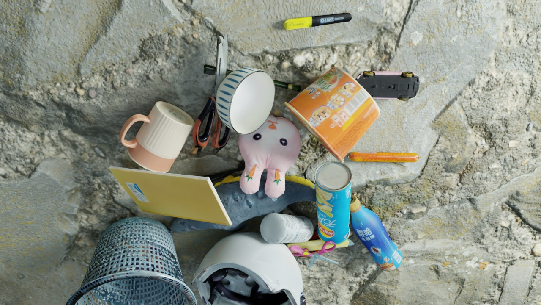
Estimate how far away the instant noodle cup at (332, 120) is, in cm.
70.1
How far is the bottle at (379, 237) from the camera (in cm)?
88.3
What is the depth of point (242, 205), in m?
0.753
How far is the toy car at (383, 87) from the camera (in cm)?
74.4
